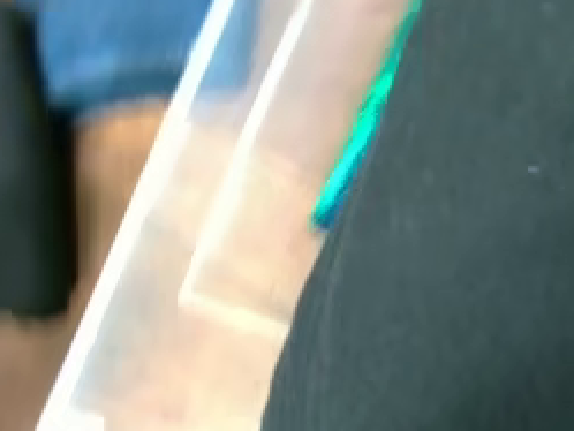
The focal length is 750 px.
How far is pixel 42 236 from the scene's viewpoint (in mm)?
552

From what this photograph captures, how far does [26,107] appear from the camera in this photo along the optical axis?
0.567 m

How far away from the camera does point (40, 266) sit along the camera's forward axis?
547 mm

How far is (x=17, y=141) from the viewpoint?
561 millimetres

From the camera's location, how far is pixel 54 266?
55.1 centimetres

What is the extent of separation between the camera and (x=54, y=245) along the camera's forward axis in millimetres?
554

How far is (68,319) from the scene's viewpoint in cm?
57.2
